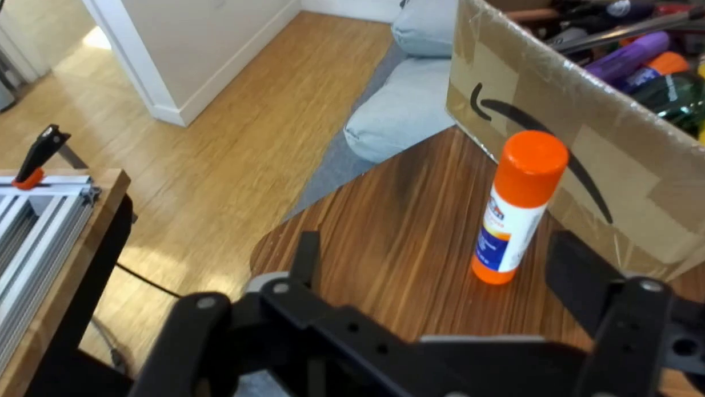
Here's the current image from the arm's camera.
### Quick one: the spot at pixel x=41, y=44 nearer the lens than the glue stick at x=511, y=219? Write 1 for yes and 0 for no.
0

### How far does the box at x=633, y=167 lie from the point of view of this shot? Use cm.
Estimated at 21 cm.

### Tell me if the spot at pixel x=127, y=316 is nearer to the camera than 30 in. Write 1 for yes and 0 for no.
0

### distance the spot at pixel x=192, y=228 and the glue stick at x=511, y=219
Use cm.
About 154 cm.

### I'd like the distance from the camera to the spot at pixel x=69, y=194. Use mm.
511 mm from the camera.

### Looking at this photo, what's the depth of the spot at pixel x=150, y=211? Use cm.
Its depth is about 165 cm.

